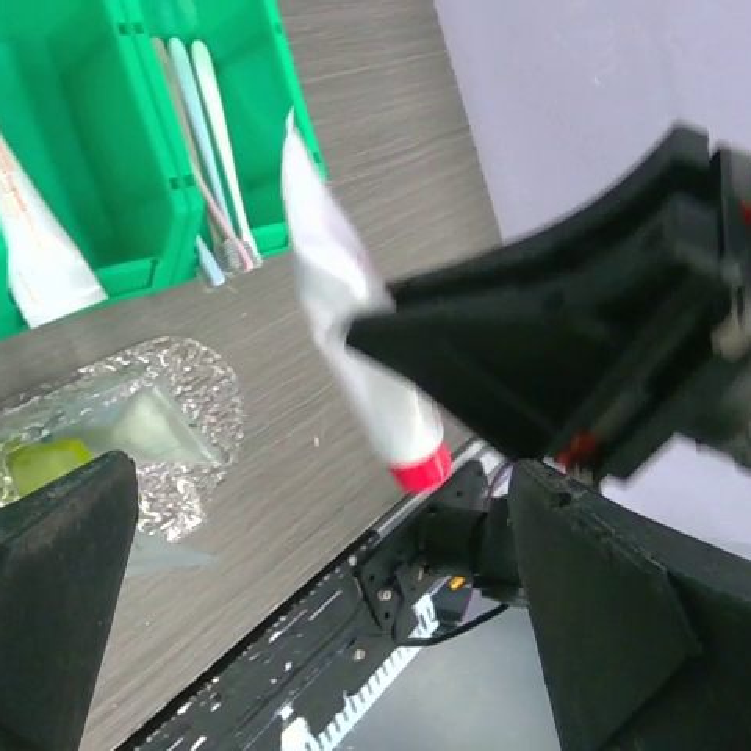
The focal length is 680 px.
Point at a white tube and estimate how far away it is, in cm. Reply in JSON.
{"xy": [338, 282], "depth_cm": 22.8}
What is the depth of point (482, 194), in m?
0.750
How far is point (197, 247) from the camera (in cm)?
43.6
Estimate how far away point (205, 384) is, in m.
0.493
